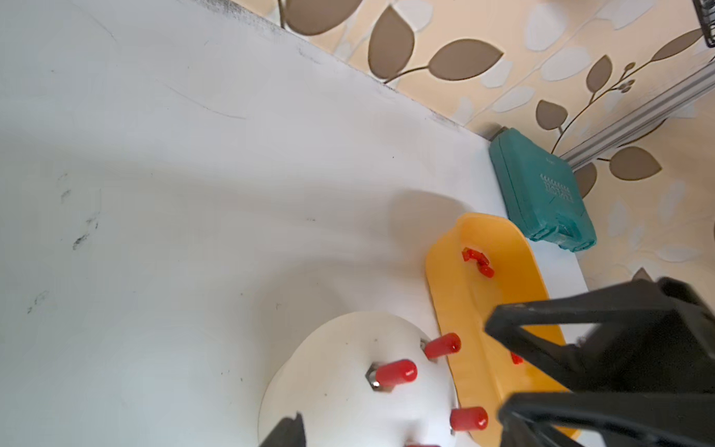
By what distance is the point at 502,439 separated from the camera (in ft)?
0.276

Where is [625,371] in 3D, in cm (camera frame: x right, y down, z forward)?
(13.7, 7.1, 15.8)

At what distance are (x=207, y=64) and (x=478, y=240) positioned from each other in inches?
13.71

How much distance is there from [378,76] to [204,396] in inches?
17.73

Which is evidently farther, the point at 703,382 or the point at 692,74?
the point at 692,74

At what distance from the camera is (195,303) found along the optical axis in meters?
0.254

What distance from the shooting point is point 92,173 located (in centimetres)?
25.6

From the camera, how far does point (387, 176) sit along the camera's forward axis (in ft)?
1.426

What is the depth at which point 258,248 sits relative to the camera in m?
0.298

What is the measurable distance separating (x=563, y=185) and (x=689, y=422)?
0.631 meters

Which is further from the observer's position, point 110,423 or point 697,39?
point 697,39

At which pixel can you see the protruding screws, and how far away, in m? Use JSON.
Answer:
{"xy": [374, 381], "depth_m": 0.176}

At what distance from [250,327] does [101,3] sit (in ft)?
0.887

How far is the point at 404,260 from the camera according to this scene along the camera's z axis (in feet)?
1.281

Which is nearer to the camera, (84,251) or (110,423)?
(110,423)

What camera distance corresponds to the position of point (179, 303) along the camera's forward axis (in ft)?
0.819

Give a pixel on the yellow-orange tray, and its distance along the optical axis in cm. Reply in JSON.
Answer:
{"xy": [509, 274], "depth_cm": 46.3}

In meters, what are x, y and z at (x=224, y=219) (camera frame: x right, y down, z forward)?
(-0.103, -0.002, 0.293)

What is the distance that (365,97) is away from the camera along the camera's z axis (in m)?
0.473
